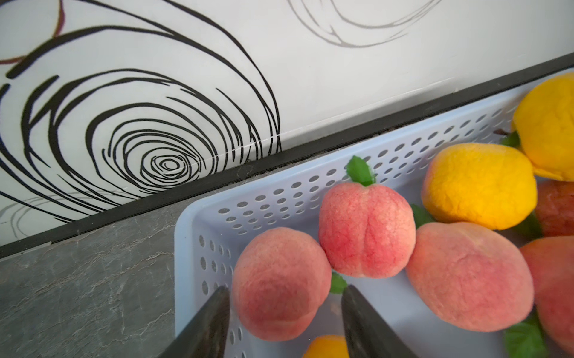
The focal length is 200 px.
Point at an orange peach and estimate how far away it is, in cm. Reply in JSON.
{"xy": [467, 267], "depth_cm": 11.7}
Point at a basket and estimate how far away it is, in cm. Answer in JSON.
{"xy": [220, 223], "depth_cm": 16.4}
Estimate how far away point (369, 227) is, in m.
0.14
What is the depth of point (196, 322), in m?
0.07
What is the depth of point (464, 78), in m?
0.29
